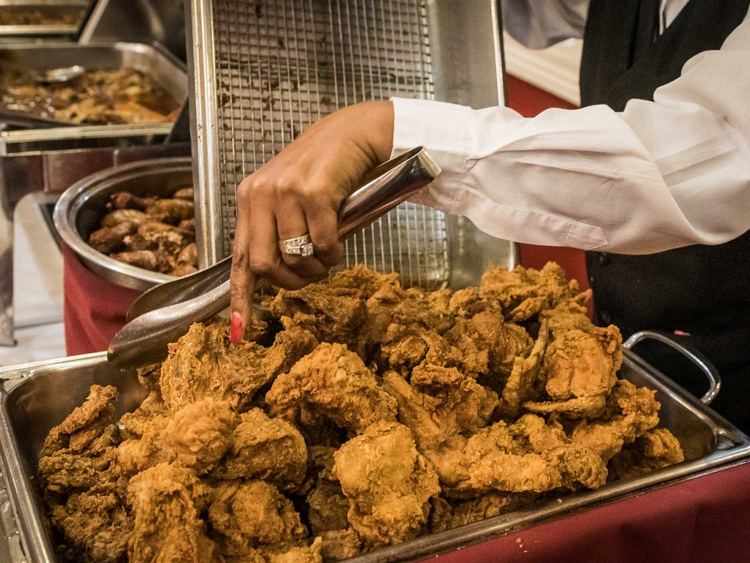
### Can you estimate how wide the metal tongs actually is?
4.6 centimeters

### How long is the metal tongs in actual size?
26.1 centimeters

### Can you tell me which is farther away, the shirt cuff or the background chafing pan at pixel 91,211?
The background chafing pan

